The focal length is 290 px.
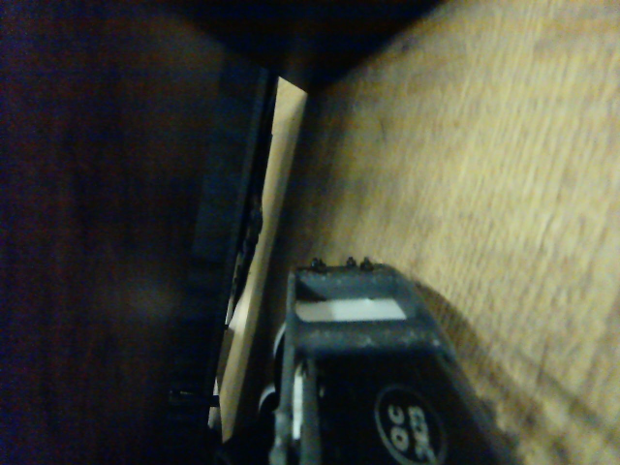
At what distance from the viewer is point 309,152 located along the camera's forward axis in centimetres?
24.0

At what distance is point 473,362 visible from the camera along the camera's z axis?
0.07m

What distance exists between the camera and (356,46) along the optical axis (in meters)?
0.17

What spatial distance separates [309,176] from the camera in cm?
22.8

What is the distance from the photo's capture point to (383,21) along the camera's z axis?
0.14 m

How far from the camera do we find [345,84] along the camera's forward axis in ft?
0.62

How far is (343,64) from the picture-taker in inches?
7.68
